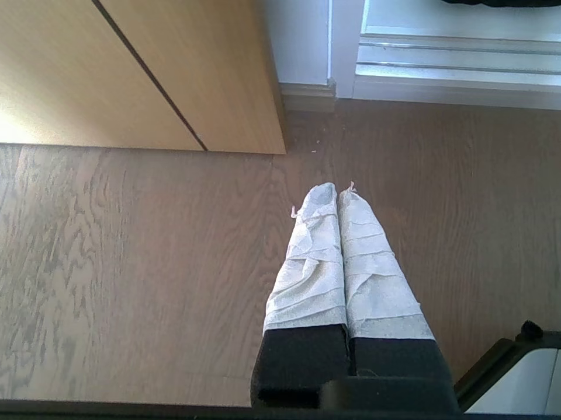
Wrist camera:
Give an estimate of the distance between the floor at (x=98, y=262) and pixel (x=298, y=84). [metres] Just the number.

0.507

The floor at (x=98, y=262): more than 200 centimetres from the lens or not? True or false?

False.

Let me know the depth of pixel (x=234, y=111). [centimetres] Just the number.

58.4

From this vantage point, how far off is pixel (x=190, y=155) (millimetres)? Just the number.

771

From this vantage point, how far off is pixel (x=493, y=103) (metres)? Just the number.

0.735

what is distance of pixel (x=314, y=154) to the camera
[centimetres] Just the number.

75.0

